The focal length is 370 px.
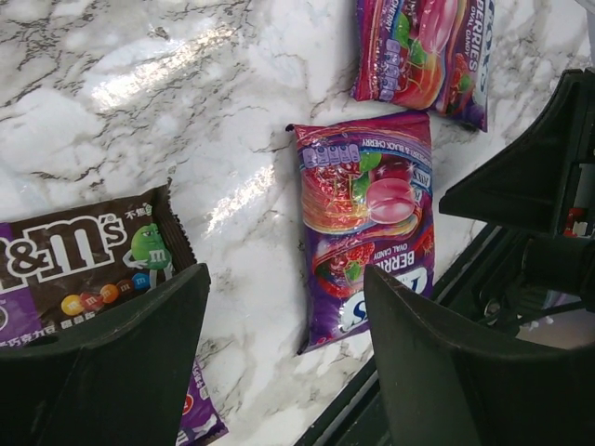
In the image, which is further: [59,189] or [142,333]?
[59,189]

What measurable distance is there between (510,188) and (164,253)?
0.748 feet

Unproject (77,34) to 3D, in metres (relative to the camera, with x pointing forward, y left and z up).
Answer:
(0.167, 0.103, 0.089)

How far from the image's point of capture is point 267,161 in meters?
0.229

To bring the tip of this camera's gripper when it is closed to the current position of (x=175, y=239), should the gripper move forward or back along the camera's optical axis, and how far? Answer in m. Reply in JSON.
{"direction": "forward", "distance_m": 0.026}

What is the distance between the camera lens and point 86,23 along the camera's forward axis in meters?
0.168

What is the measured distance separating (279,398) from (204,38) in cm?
23.6

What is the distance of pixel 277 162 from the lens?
0.765 ft

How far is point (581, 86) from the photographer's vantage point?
20.1 centimetres

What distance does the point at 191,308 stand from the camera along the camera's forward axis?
0.130 metres

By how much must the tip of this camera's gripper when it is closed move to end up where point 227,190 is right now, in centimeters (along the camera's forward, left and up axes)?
(6.8, 3.7, 4.0)

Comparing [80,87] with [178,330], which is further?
[80,87]

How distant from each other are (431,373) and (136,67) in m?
0.189

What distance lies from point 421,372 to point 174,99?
0.585ft

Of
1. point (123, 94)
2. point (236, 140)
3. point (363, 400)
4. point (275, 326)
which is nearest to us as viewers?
point (123, 94)

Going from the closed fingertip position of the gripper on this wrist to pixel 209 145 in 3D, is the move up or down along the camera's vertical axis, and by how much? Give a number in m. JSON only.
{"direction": "up", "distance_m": 0.066}

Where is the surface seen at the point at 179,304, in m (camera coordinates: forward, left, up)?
(0.117, 0.039, -0.025)

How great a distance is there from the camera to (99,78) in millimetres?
174

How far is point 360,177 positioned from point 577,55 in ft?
1.330

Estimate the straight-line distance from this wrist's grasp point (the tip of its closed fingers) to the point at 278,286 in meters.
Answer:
0.099

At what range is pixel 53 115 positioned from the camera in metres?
0.166

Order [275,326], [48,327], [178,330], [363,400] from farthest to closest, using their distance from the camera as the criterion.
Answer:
[363,400] → [275,326] → [48,327] → [178,330]

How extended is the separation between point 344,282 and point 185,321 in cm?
13.4

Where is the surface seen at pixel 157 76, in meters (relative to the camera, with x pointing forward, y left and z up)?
(0.188, 0.074, 0.078)

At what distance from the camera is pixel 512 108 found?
1.236 feet

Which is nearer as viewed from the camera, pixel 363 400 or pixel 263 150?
pixel 263 150

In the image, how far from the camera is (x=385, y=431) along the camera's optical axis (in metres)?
0.331
